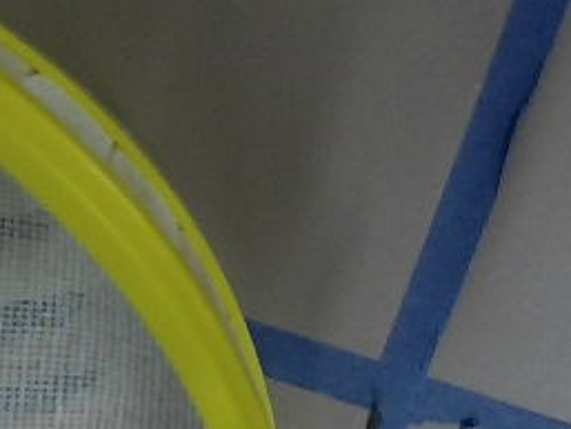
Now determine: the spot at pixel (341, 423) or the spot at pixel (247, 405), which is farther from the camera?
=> the spot at pixel (341, 423)
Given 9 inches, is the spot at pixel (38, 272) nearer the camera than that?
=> yep
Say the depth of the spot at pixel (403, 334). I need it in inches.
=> 7.6 inches
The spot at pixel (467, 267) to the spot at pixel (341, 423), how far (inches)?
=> 1.5 inches
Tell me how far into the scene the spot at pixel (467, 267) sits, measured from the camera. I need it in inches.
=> 7.6 inches
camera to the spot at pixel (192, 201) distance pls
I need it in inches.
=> 7.3 inches
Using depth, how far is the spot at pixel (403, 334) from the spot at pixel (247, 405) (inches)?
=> 2.5 inches
